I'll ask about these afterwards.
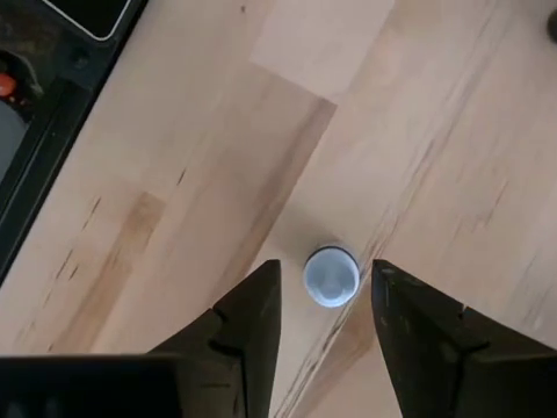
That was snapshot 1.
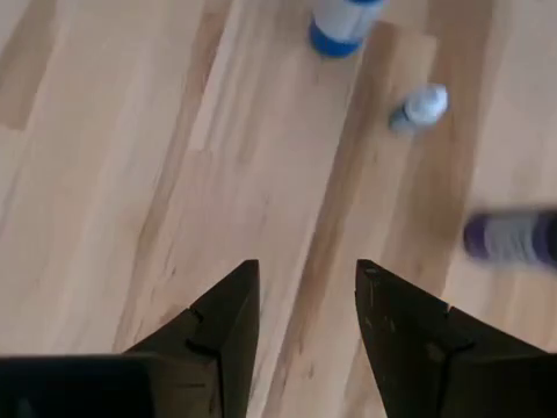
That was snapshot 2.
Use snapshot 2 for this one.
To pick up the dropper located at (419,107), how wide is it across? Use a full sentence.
From the image, the width of the dropper located at (419,107) is estimated at 21 mm.
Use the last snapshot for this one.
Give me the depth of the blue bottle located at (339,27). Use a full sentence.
The blue bottle located at (339,27) appears at a camera distance of 197 mm.
